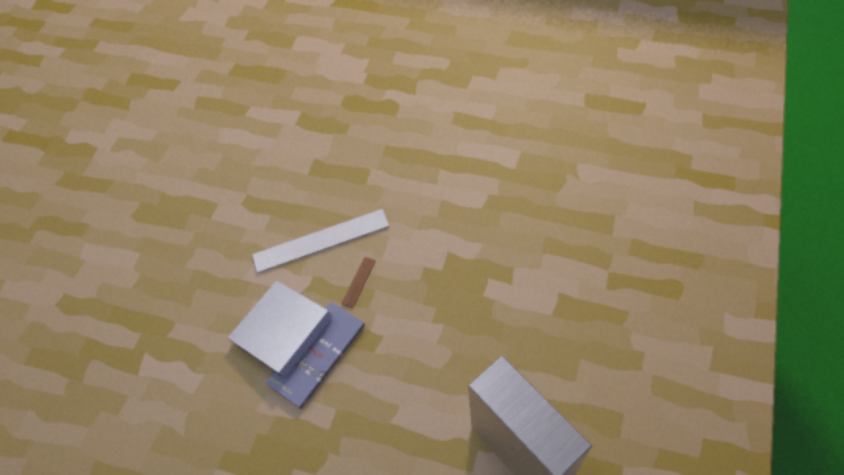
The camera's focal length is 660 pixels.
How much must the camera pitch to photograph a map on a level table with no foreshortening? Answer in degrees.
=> 30
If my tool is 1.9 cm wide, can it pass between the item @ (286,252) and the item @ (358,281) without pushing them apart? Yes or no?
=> yes
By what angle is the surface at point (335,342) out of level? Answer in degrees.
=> 0
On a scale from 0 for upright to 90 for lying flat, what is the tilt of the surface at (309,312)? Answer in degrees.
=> 81
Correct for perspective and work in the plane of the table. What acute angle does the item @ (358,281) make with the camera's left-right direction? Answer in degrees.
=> 68
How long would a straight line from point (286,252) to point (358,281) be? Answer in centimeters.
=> 9.6
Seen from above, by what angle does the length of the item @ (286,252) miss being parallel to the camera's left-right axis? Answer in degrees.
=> 20
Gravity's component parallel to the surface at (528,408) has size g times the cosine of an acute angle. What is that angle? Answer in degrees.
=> 90
